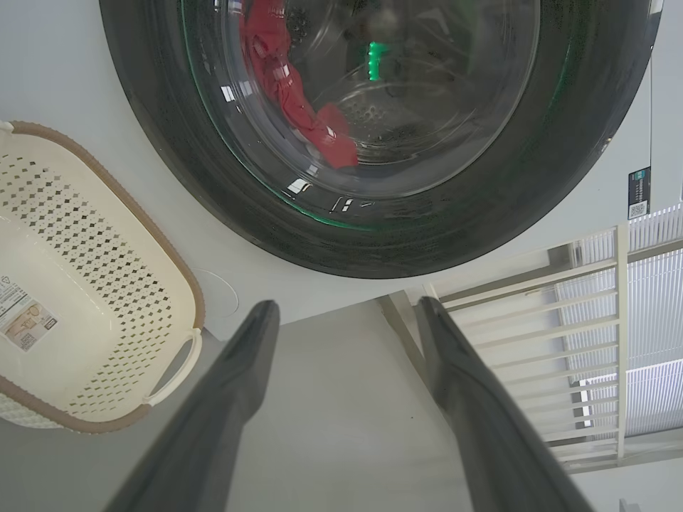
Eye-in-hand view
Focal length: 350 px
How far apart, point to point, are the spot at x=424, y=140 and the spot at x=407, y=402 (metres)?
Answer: Approximately 1.368 m.
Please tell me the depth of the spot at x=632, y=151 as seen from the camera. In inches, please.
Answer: Around 14.9 in.
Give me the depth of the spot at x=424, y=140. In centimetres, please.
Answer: I'd estimate 44.8 cm.
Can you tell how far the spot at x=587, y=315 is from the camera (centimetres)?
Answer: 158.7 cm, roughly.
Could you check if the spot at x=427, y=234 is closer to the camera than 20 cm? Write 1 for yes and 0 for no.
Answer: 0
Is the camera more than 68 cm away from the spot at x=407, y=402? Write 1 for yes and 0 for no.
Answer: 1
